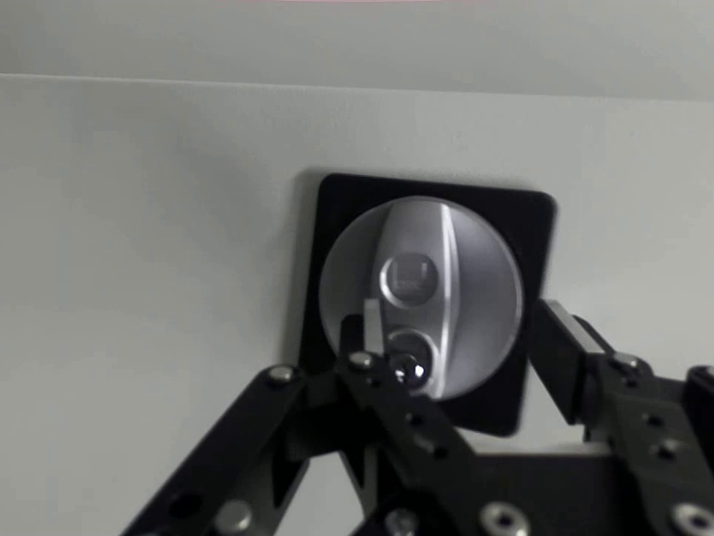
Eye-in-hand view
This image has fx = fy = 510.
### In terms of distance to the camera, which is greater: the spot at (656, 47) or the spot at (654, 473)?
the spot at (656, 47)

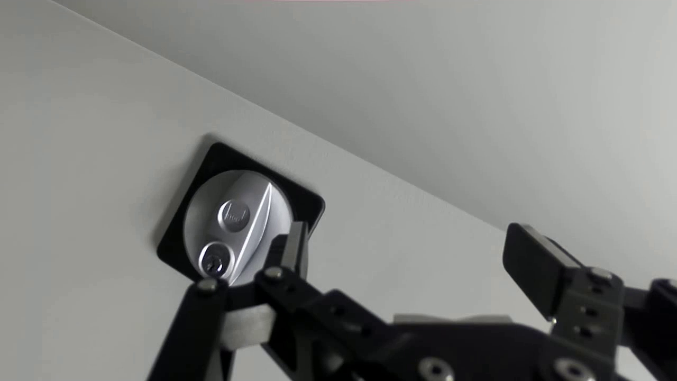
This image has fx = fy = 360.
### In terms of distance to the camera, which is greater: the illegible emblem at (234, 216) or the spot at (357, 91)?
the spot at (357, 91)

